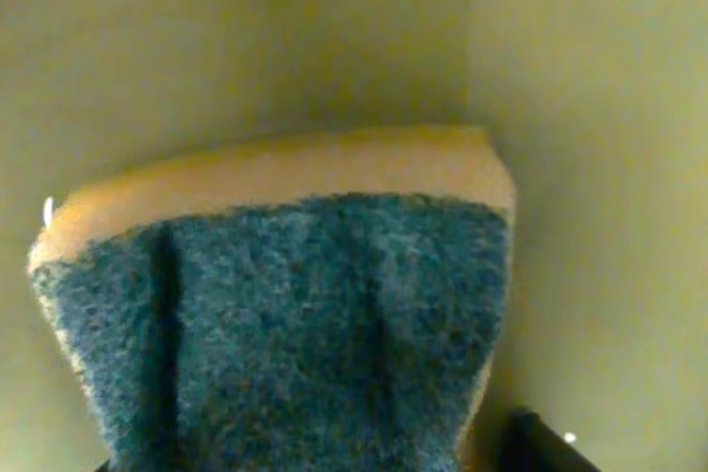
Q: how far are the fingertips from the sponge? Give it in centimeters.
3.7 cm

